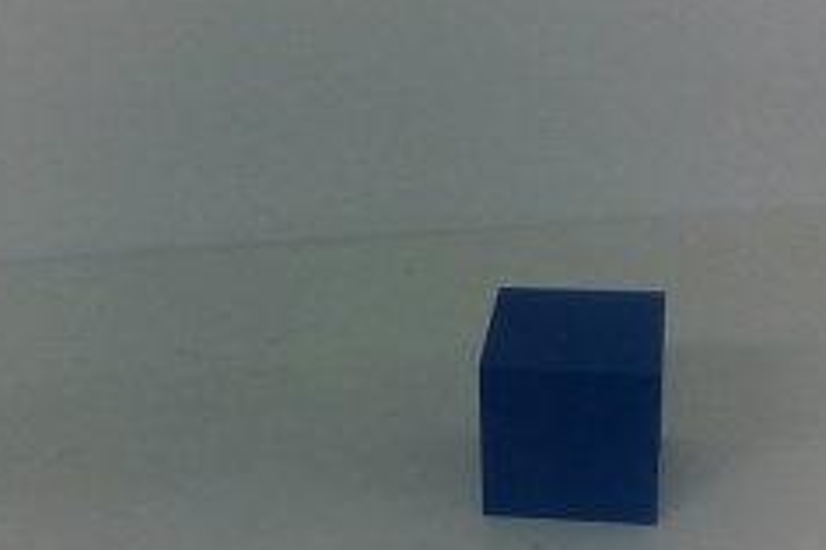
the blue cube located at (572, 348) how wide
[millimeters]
49
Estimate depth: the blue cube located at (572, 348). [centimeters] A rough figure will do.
45
